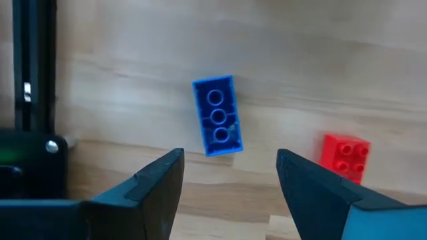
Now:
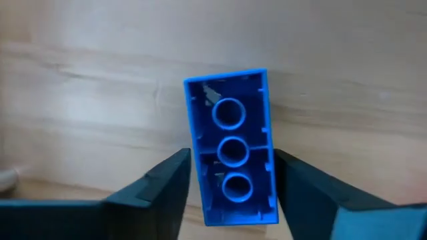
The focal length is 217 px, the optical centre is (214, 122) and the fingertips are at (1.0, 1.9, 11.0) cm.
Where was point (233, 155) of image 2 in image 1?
[218, 118]
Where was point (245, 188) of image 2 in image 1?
[225, 135]
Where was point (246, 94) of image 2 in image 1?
[223, 87]
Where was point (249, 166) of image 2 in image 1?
[226, 123]
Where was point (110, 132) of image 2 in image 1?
[144, 109]
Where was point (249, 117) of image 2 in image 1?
[225, 99]
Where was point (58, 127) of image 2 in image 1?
[108, 106]
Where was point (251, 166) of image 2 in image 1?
[227, 123]
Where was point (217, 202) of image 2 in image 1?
[211, 144]
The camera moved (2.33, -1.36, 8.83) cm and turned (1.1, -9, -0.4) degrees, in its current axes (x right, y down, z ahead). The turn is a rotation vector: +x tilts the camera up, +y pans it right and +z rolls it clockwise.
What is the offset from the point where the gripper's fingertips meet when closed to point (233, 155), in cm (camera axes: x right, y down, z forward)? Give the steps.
In image 1: (218, 118)
Lens distortion: small
Corrected for the turn = (218, 118) rotated by (-1.1, 9, 0.4) degrees = (252, 122)
Parallax in y = 122 - 155 = -33 px
Pixels from centre = 122 - 122 = 0 px
Depth = (focal length * move down - pixels from centre * move ahead) / parallax = (217 * (-1.36) - 0 * 8.83) / (-33) = (-295.12 - 0) / (-33) = -295.12 / (-33) = 8.9 cm
Right of the camera = (x - centre x) * depth / focal length = (233 - 214) * 8.9 / 217 = 0.8 cm
Down from the camera = (y - centre y) * depth / focal length = (155 - 122) * 8.9 / 217 = 1.4 cm
From the fingertips = (right, down, depth) - fingertips = (0.8, 1.4, 8.9) - (1.0, 1.9, 11.0) = (-0.2, -0.5, -2.1) cm
Between the fingers? maybe
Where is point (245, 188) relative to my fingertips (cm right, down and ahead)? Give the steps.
In image 1: (225, 135)
Lens distortion: small
Corrected for the turn = (225, 135) rotated by (-1.1, 9, 0.4) degrees = (260, 140)
Parallax in y = 140 - 188 = -48 px
Pixels from centre = 140 - 122 = 18 px
Depth = (focal length * move down - pixels from centre * move ahead) / parallax = (217 * (-1.36) - 18 * 8.83) / (-48) = (-295.12 - 158.94) / (-48) = -454.06 / (-48) = 9.5 cm
Right of the camera = (x - centre x) * depth / focal length = (245 - 214) * 9.5 / 217 = 1.4 cm
Down from the camera = (y - centre y) * depth / focal length = (188 - 122) * 9.5 / 217 = 2.9 cm
From the fingertips = (right, down, depth) - fingertips = (1.4, 2.9, 9.5) - (1.0, 1.9, 11.0) = (0.4, 1.0, -1.5) cm
Between the fingers? yes
